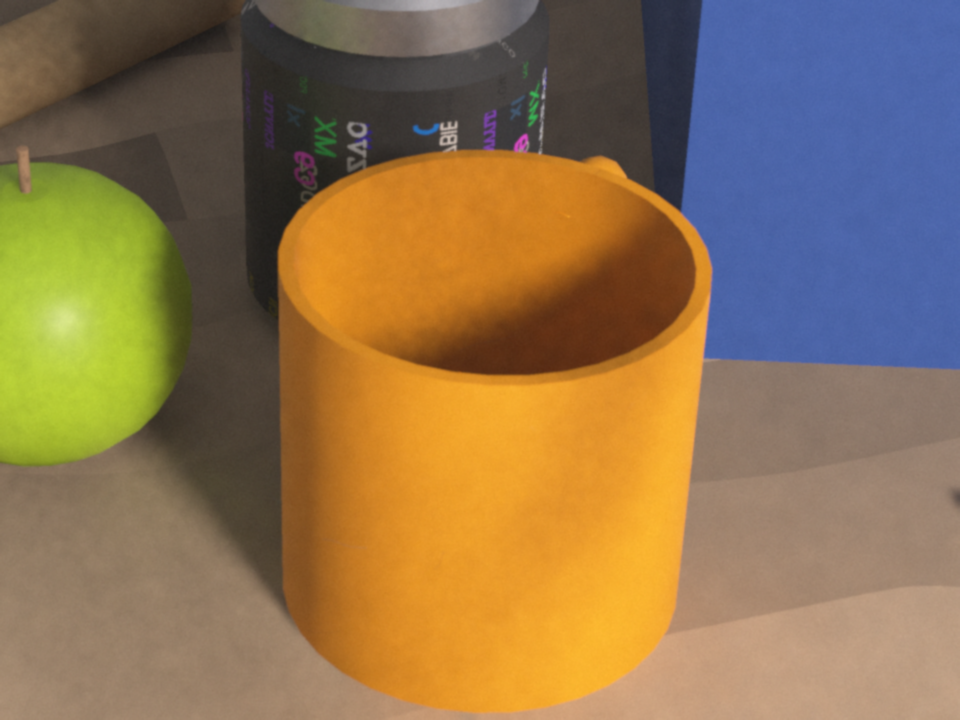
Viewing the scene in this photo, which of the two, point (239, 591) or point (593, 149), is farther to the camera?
point (593, 149)

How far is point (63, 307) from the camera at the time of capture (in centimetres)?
48.6

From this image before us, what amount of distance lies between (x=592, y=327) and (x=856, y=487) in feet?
0.247

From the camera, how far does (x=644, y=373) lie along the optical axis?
431 mm

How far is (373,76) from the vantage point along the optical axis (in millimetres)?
516

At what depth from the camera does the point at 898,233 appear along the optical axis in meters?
0.546

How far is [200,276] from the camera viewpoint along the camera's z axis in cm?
58.9

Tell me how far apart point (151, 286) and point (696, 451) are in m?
0.130

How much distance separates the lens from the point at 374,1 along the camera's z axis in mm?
507

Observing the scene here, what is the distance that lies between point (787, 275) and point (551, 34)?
175 millimetres

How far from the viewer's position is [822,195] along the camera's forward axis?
541 millimetres

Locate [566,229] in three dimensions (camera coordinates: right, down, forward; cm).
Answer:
(1.8, -2.7, 49.1)

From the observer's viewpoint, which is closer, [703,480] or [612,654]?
[612,654]

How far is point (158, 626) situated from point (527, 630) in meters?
0.080

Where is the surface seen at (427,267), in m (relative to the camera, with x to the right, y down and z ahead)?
(-0.011, -0.019, 0.498)

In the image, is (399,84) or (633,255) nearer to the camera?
(633,255)

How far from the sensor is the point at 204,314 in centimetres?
57.5
